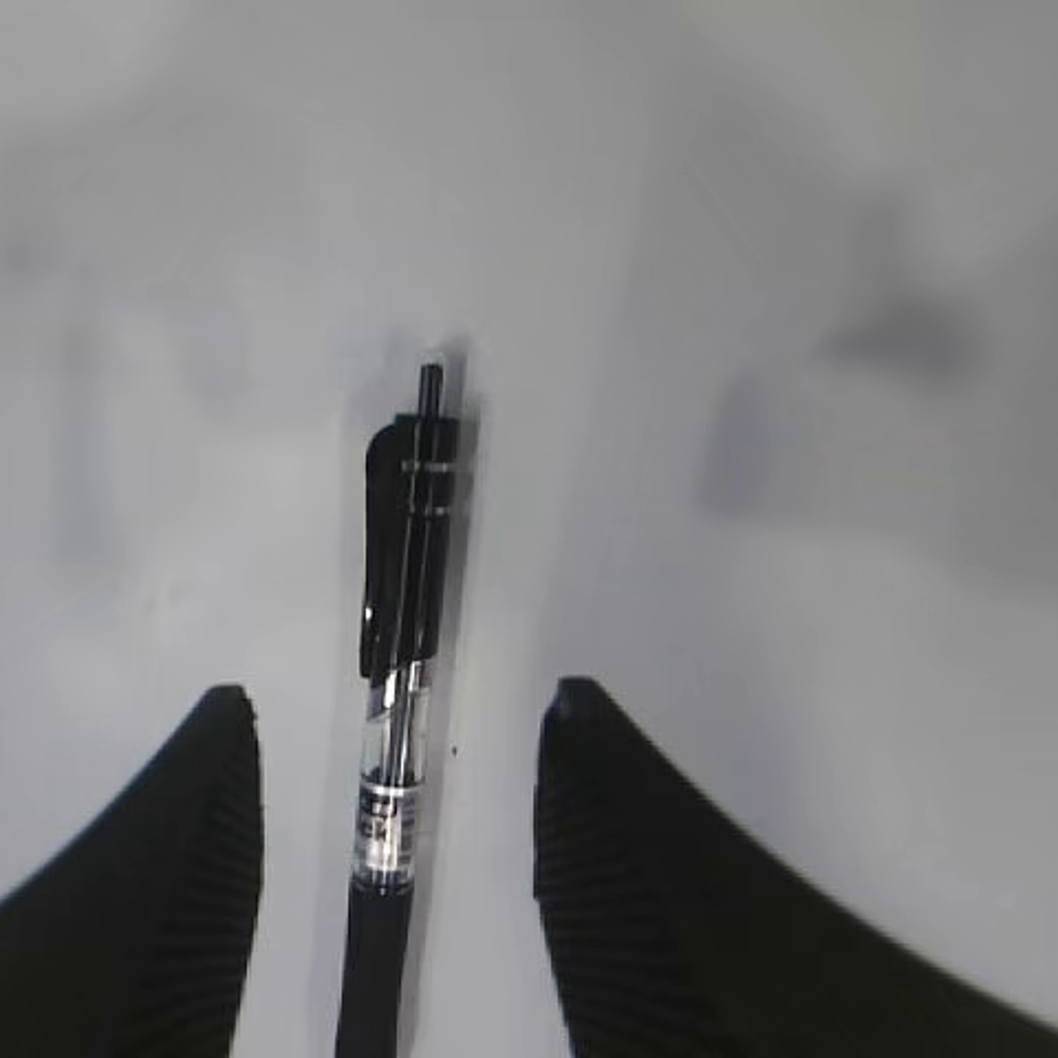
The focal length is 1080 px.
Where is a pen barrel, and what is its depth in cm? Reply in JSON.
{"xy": [380, 915], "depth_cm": 19.8}
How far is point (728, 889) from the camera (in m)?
0.077
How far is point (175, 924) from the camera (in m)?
0.080
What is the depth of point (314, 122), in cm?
19.4
